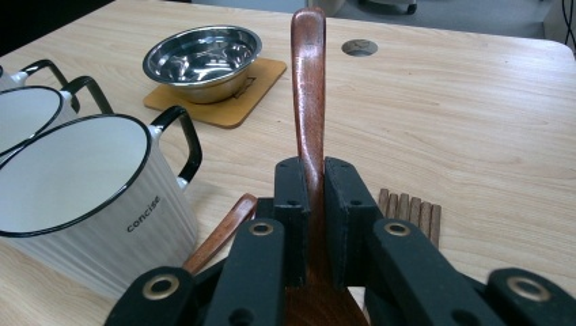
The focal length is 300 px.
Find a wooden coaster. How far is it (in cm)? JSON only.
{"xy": [224, 113], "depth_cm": 32.9}
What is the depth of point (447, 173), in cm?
25.5
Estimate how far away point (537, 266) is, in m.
0.198
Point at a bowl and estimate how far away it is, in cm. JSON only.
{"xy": [199, 61], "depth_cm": 37.3}
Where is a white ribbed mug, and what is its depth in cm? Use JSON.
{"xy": [97, 216], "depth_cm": 13.8}
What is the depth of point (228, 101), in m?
0.344
